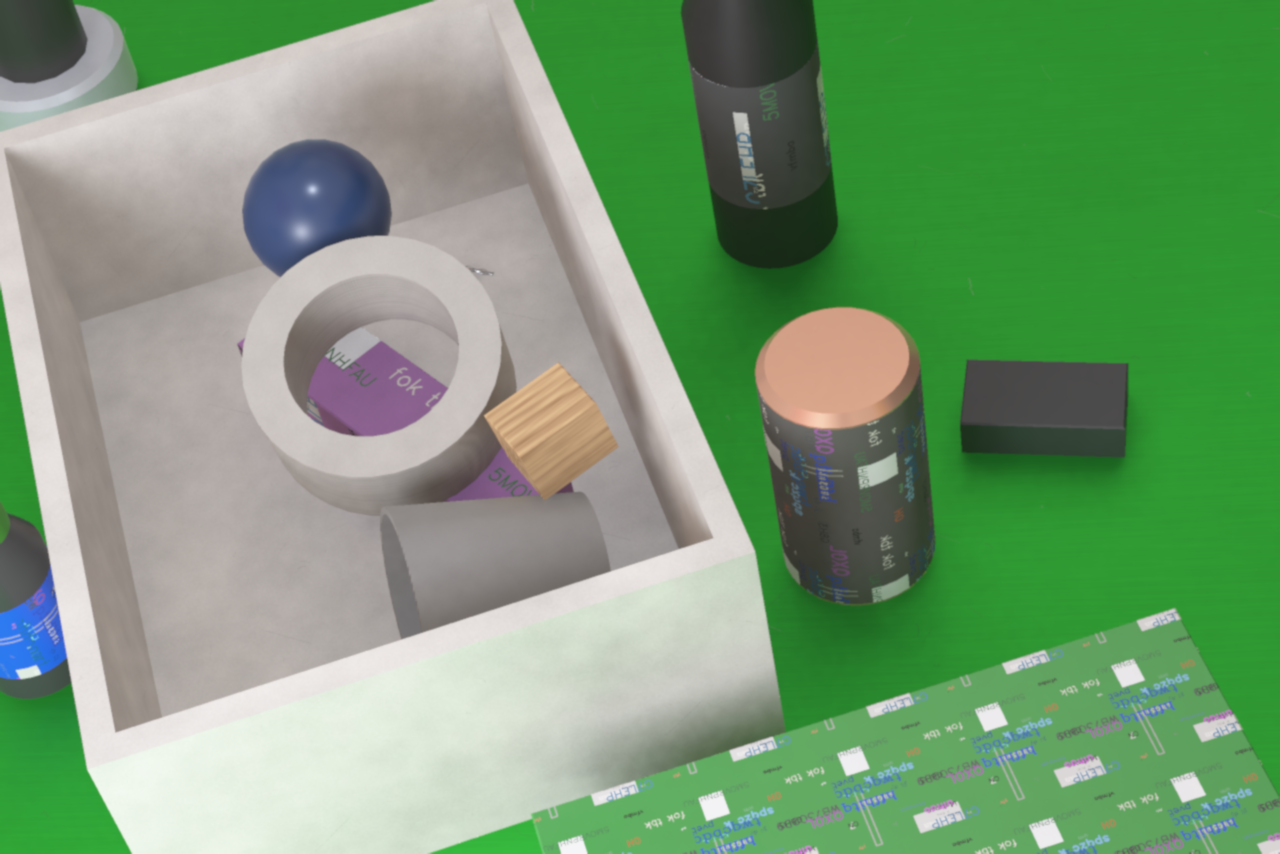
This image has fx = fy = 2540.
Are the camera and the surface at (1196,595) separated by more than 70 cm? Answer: yes
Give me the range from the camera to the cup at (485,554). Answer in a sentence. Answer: I'd estimate 102.6 cm.
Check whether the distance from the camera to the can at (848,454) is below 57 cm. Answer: no
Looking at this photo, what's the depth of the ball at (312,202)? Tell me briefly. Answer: About 110.9 cm.
